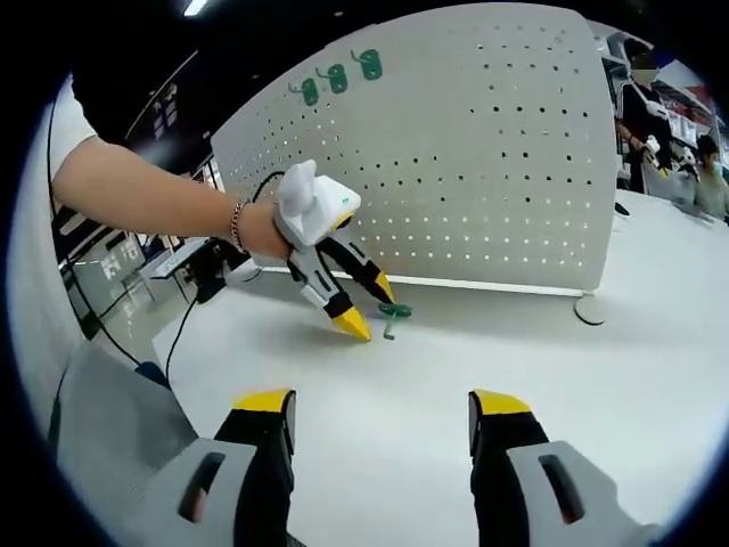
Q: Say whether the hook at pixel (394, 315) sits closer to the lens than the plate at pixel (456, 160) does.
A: Nope.
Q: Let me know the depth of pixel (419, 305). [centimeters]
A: 32.1 cm.
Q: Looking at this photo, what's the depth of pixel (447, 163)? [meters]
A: 0.247 m.
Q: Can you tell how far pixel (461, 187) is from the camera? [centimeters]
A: 25.6 cm.
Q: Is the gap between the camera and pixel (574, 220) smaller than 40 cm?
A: Yep.
